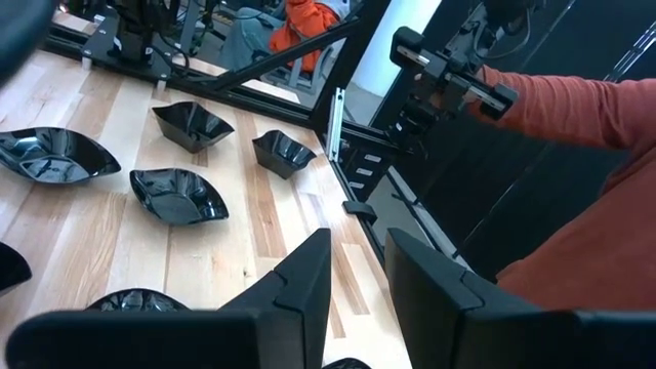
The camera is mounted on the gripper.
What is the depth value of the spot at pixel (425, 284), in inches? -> 3 in.
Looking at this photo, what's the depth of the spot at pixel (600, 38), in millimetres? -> 1646 mm.
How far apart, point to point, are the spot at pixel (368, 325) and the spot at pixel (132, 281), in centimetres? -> 24 cm.
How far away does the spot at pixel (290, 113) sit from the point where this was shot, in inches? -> 28 in.
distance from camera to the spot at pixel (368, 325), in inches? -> 15 in.
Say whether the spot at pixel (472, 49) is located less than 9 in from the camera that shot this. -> No.
